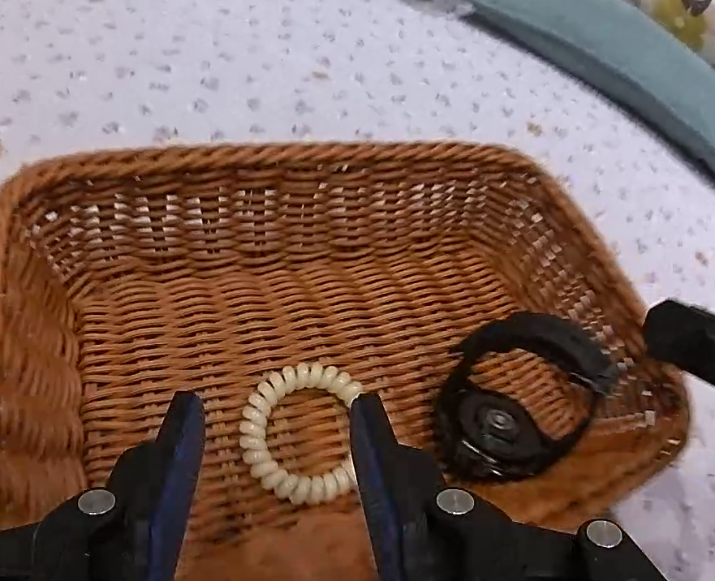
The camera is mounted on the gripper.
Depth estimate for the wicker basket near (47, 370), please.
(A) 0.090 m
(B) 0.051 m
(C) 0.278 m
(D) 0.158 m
(D)
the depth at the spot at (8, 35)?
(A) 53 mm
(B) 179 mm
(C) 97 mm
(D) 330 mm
(D)
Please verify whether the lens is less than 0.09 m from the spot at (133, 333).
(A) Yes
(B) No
(B)
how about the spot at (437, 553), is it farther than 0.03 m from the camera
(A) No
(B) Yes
(B)
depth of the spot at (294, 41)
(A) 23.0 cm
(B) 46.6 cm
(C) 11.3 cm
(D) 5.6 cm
(B)
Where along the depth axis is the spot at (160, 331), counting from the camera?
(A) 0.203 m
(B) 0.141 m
(A)
